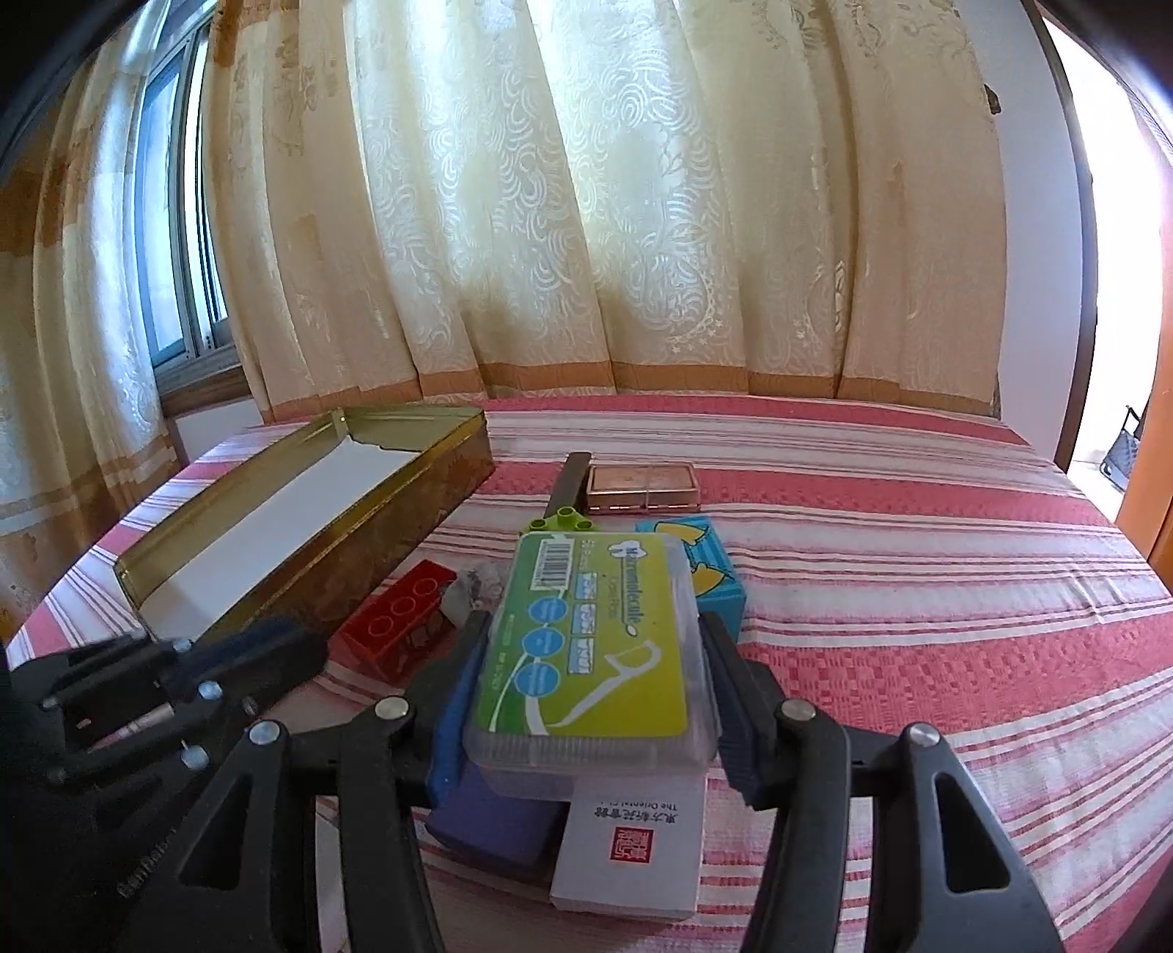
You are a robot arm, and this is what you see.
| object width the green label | 4.3 cm. |
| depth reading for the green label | 9.7 cm. |
